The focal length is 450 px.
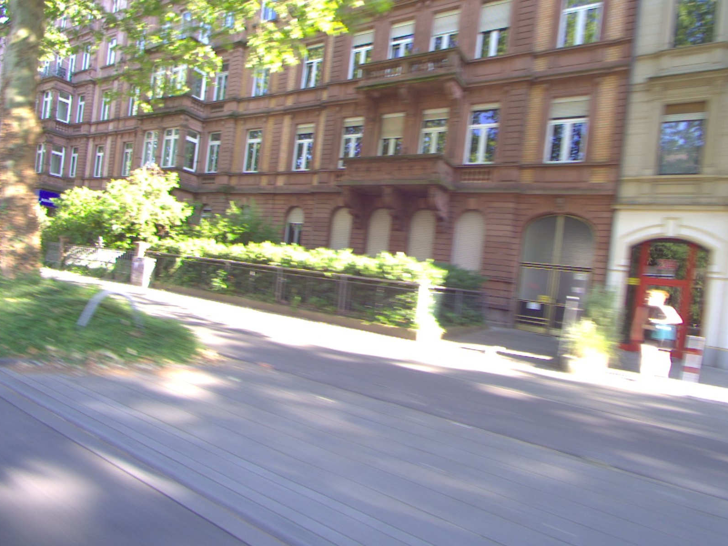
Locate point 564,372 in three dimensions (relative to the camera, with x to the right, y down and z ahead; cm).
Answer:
(389, 186, 850)

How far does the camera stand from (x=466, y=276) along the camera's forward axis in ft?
45.6

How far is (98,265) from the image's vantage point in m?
18.6

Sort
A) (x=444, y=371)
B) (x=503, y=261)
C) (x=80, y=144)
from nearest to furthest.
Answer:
1. (x=444, y=371)
2. (x=503, y=261)
3. (x=80, y=144)

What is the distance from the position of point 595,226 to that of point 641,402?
28.1 ft

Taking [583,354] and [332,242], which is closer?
[583,354]

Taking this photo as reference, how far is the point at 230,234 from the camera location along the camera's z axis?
1692 cm

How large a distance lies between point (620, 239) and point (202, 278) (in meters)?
13.4

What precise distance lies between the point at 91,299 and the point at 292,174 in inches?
616

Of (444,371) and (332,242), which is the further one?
(332,242)

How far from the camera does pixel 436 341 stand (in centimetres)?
1092

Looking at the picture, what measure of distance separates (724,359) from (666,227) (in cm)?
382

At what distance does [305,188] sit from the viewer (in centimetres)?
2087

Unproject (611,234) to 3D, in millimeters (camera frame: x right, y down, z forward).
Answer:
(7701, -1170, 13703)

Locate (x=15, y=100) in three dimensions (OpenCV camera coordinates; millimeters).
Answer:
(-6242, -2979, 8405)

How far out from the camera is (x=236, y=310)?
12.8 metres

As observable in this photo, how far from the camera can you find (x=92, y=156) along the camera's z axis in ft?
105

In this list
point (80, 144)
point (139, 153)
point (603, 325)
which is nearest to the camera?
point (603, 325)

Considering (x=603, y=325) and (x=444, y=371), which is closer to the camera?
(x=444, y=371)

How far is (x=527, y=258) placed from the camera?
1546 cm

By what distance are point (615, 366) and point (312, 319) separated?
7.54 meters

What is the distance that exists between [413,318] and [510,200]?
6972mm

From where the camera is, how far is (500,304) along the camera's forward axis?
600 inches
